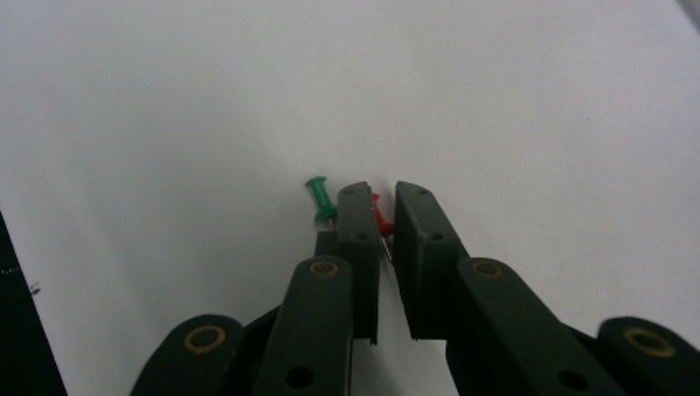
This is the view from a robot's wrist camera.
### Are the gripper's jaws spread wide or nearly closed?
The jaws are nearly closed, with just a narrow gap between them.

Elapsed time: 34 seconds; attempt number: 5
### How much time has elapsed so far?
So far, 34 seconds have elapsed.

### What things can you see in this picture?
A dark two-fingered gripper, a green push pin, a red push pin, a pale surface and a black object at the edge

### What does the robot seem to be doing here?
Picking up a push pin

### what is distance of the green plastic push pin near <321, 198> to the camera
A rough figure will do.
11 centimetres.

### What's the camera depth reading for pixel <522, 202>? A rough figure will do.
11 centimetres.

